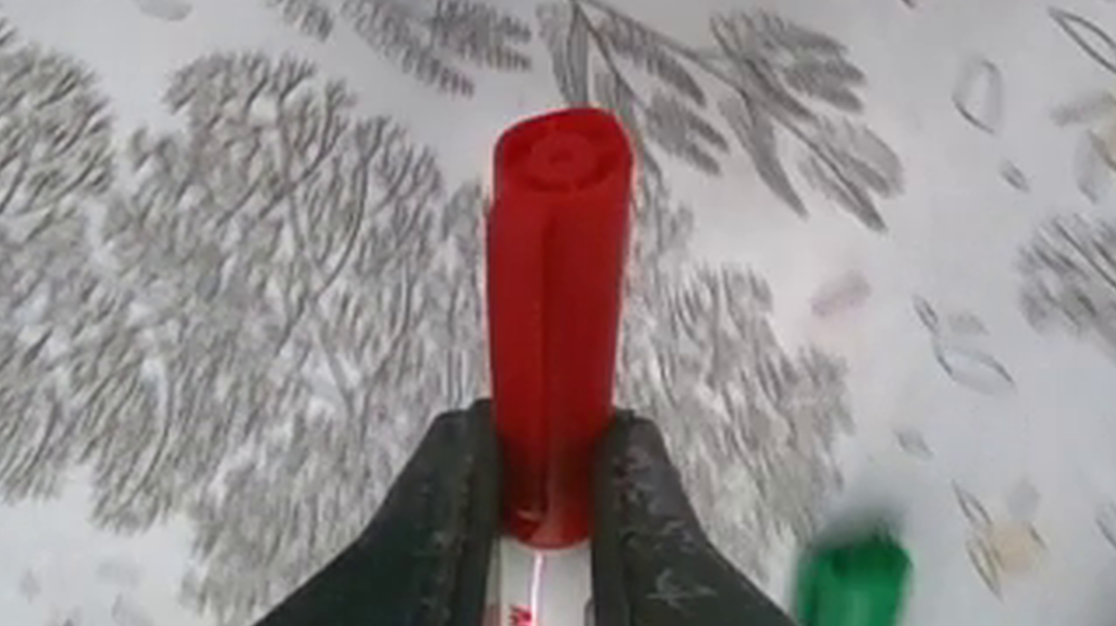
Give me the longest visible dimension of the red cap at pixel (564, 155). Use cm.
approx. 3.7cm
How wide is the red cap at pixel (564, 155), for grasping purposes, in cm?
approx. 1.1cm
